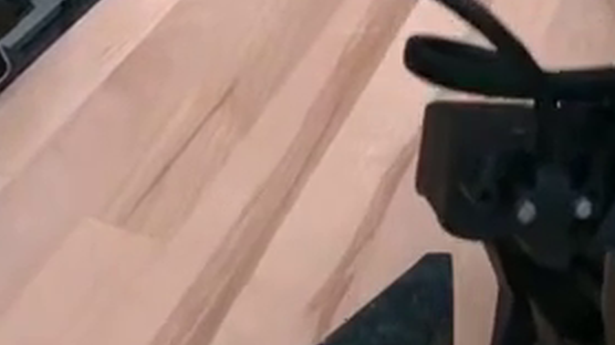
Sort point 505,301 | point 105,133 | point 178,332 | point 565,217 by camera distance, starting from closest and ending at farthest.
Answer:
point 565,217, point 505,301, point 178,332, point 105,133

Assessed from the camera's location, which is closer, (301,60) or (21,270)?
(21,270)

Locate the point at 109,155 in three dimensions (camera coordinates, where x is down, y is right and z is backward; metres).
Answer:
(-0.009, -0.105, -0.425)

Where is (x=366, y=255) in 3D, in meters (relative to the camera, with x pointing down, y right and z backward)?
(0.044, 0.032, -0.383)

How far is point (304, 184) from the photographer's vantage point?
411 millimetres

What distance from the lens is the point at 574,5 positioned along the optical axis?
0.50 m

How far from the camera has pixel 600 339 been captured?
0.747 ft

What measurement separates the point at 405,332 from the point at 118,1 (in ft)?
1.51

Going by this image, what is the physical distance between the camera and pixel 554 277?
244mm

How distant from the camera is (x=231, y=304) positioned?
370 millimetres

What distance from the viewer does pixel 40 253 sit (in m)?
0.39

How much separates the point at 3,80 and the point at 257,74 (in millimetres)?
140

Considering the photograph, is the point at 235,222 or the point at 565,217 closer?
the point at 565,217

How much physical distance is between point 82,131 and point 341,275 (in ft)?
0.56

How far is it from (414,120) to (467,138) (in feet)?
0.72

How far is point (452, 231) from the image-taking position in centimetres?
22.1

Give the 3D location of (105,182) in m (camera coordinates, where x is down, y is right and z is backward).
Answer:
(0.005, -0.105, -0.415)

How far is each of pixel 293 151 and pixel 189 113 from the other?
6.6 cm

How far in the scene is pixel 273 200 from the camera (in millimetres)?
406

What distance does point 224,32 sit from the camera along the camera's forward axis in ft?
1.58

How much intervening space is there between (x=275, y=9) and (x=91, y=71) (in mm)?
121

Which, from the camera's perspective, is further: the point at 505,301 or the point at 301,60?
the point at 301,60

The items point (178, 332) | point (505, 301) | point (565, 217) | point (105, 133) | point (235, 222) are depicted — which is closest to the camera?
point (565, 217)
